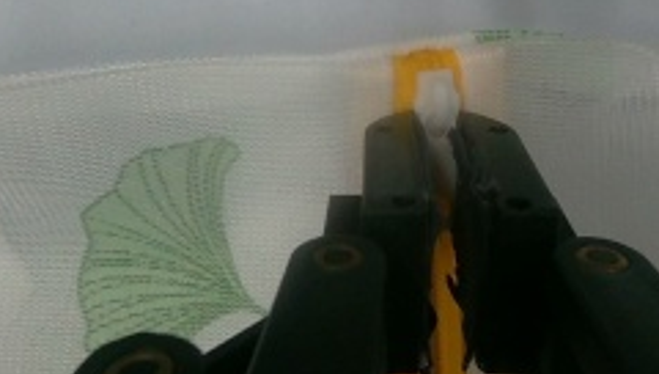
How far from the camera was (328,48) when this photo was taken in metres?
0.12

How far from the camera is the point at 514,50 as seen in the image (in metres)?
0.11

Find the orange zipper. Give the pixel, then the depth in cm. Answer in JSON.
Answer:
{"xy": [424, 67], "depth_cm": 10.4}

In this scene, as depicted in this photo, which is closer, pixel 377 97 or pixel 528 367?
pixel 528 367

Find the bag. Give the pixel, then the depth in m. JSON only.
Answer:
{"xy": [70, 193], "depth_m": 0.109}

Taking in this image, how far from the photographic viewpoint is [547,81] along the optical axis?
107 millimetres

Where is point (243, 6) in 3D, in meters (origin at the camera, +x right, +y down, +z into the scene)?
(-0.017, -0.036, 0.119)

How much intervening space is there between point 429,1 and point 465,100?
2.5 cm

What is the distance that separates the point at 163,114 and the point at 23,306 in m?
0.04

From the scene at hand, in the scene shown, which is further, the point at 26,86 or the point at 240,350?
the point at 26,86

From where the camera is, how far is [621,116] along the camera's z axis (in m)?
0.10

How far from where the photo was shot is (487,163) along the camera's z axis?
0.08 metres

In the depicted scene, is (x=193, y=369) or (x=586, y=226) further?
(x=586, y=226)

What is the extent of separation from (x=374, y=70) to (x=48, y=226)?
65 millimetres

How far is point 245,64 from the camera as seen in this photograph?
4.63 inches

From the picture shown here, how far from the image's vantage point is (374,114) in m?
0.11

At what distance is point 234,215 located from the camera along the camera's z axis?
11.7 centimetres

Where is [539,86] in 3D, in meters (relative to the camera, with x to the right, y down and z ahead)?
(0.039, -0.019, 0.107)

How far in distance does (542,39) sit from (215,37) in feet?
0.21
